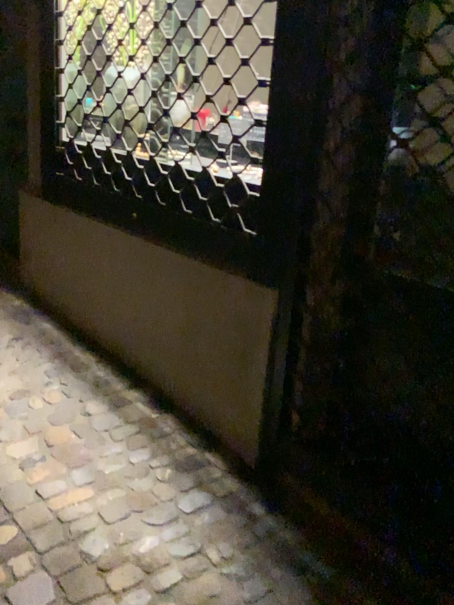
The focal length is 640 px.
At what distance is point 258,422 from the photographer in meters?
2.20

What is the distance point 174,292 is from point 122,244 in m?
0.40

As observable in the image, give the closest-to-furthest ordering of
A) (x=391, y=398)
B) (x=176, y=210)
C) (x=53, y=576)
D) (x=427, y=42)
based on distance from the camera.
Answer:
1. (x=427, y=42)
2. (x=53, y=576)
3. (x=391, y=398)
4. (x=176, y=210)

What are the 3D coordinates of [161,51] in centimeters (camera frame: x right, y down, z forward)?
(-24, -93, 233)

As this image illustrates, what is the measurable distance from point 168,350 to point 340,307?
2.54ft

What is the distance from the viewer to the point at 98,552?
1806mm

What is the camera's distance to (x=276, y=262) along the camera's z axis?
2.03 metres

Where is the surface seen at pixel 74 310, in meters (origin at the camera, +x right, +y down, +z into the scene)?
(-0.75, 0.04, 3.12)

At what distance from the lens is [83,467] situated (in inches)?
84.0

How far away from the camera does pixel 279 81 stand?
1897 mm

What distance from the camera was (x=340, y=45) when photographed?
5.90 feet

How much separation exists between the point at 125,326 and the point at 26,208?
108 centimetres

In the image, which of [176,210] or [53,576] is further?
[176,210]

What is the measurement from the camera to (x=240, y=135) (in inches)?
82.6

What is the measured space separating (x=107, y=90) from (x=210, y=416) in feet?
4.60

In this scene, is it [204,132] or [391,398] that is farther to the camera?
[204,132]

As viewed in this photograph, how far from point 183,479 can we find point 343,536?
1.77 feet

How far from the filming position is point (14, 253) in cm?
386

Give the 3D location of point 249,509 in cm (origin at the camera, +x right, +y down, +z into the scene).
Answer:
(7, 65, 203)

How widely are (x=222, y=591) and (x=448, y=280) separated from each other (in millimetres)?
1012

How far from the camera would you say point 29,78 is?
316 cm

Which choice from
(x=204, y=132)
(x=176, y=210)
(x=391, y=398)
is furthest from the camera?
(x=176, y=210)
